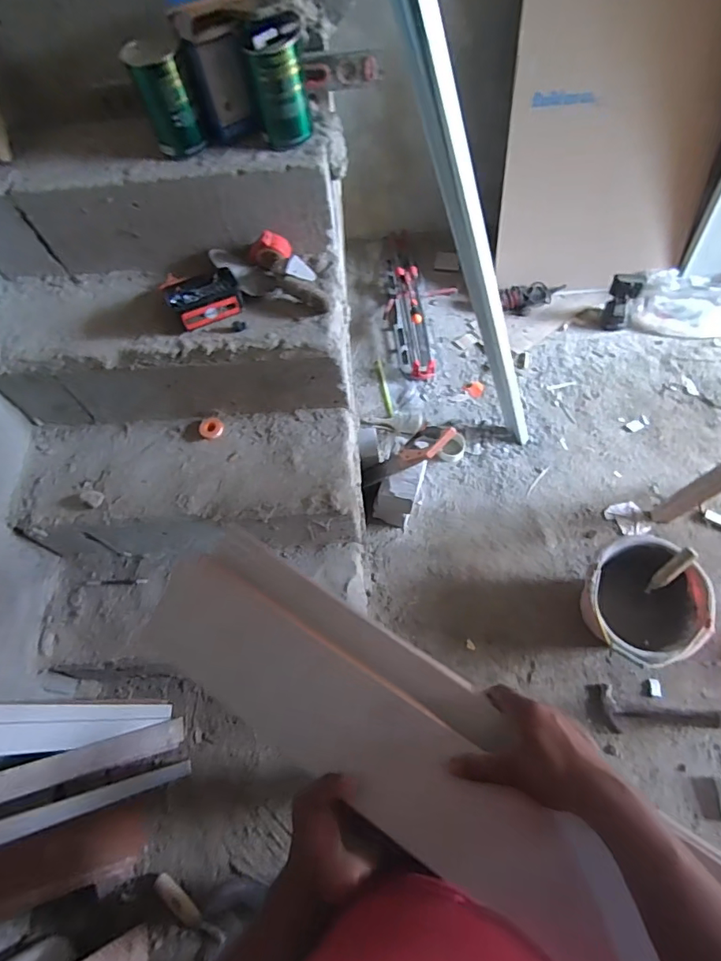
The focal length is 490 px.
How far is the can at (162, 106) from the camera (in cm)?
89.1
